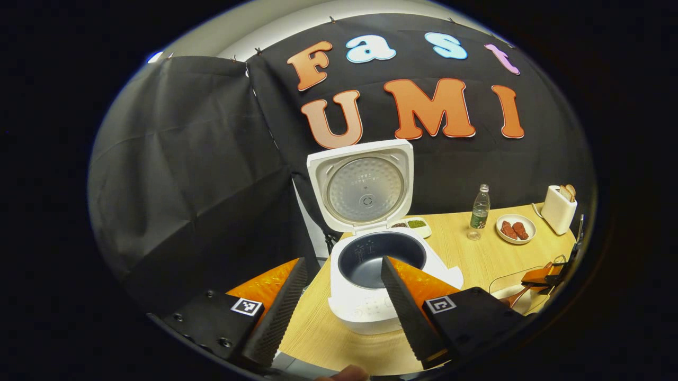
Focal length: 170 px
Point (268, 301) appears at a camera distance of 0.072 m.
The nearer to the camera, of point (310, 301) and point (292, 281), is point (292, 281).
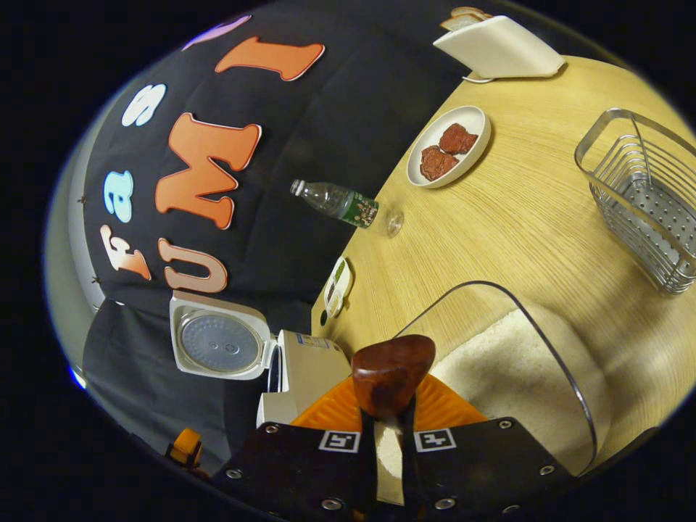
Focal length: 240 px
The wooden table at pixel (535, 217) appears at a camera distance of 0.171 m.
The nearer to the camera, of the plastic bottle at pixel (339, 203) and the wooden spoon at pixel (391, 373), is the wooden spoon.
